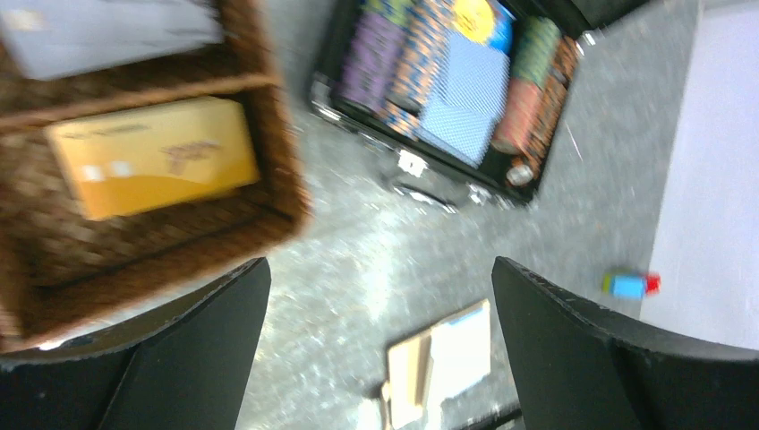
> Could you estimate how far the yellow card at 151,157 is from the camera?
A) 0.131 m
B) 0.074 m
C) 0.231 m
C
> Horizontal alignment with the yellow card at 151,157 requires moving which way, left or right?
A) left
B) right
A
